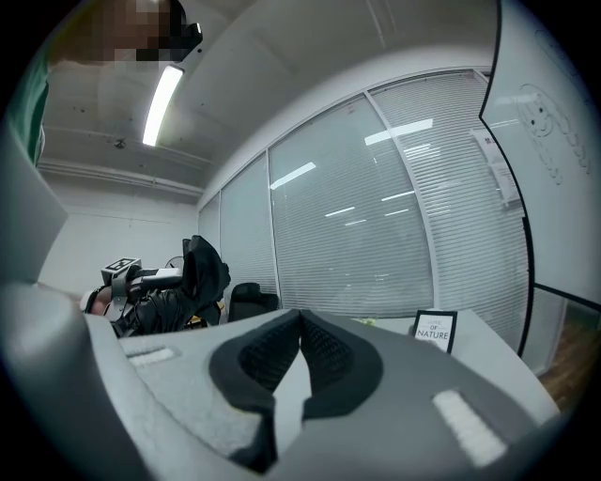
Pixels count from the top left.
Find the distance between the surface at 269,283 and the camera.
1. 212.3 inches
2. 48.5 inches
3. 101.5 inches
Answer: 2
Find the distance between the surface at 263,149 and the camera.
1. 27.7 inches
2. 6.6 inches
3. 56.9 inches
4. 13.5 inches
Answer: 3
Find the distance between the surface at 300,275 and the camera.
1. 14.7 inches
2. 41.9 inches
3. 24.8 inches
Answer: 2
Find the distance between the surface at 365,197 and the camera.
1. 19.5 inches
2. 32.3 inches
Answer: 2
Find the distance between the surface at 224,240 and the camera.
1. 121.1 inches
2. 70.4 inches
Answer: 2
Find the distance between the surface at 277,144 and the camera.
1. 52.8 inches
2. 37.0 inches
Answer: 1
